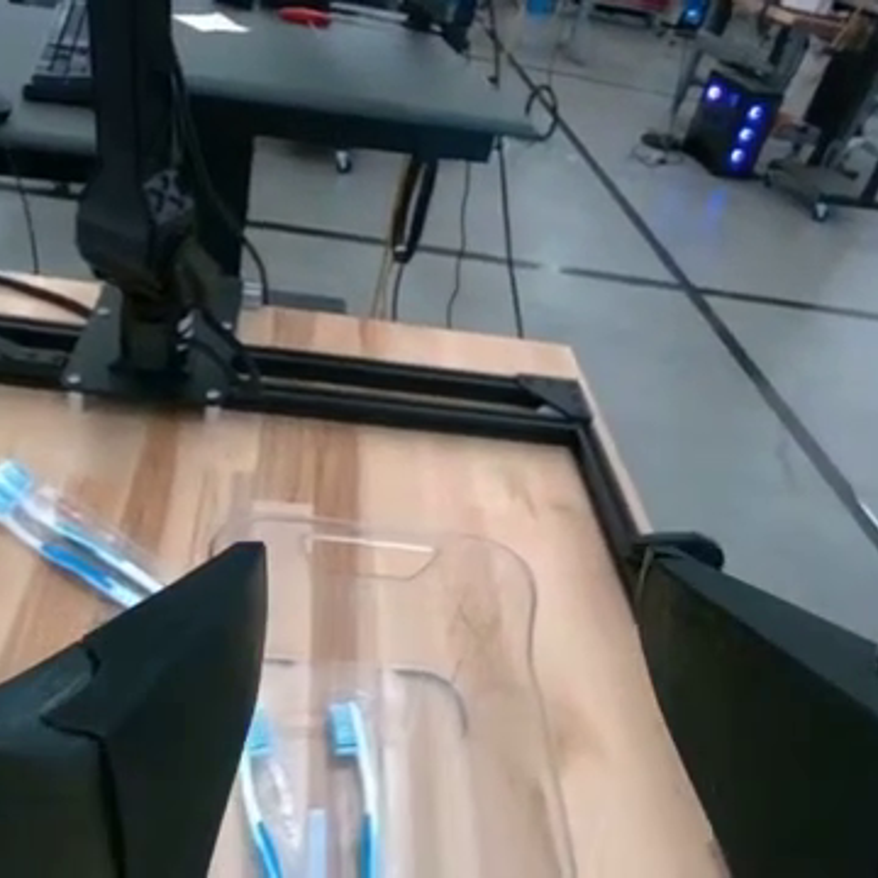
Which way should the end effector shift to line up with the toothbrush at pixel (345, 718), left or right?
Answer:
left
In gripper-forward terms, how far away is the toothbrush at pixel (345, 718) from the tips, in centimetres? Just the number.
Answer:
26.7
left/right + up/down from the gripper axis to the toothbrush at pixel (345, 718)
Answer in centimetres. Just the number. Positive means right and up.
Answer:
(-3.1, -24.6)
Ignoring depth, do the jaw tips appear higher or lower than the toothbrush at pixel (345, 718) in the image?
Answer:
higher
